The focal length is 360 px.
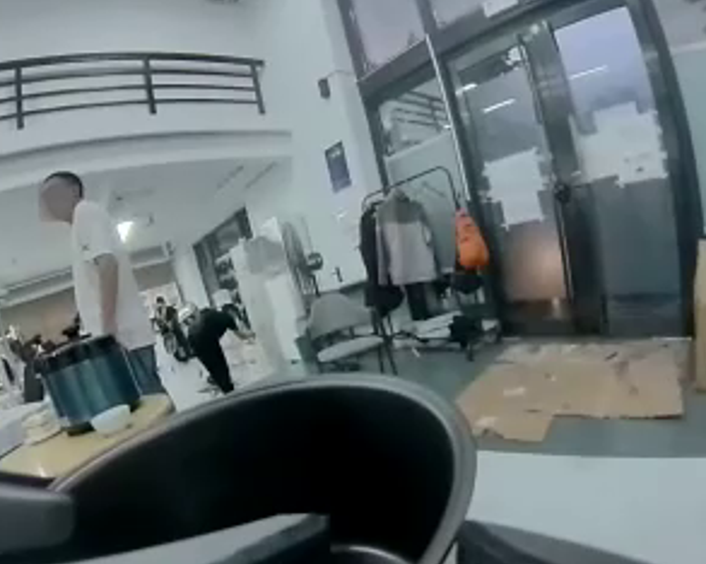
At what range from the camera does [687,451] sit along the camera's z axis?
965 millimetres

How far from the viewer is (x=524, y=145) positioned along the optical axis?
2578 mm

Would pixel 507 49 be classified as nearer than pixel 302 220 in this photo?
Yes

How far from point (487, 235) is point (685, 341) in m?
1.731

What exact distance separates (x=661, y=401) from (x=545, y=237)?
155.5cm

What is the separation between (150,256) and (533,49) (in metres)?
7.020

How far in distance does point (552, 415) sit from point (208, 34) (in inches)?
198.03

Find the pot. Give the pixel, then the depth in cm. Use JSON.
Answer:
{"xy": [316, 473], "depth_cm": 16.7}

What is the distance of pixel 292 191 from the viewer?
168.53 inches

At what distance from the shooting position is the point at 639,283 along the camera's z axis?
6.930 ft

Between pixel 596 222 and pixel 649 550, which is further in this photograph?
pixel 596 222

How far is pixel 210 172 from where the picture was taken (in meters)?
4.128

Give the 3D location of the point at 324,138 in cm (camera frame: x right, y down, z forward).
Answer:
(-31.0, -148.4, 373.6)

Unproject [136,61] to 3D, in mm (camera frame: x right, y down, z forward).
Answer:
(-2237, -2316, 3326)

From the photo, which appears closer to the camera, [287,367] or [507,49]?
[507,49]

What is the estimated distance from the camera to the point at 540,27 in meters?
2.250

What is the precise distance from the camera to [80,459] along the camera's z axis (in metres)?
0.641

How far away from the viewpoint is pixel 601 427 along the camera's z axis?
132.1cm
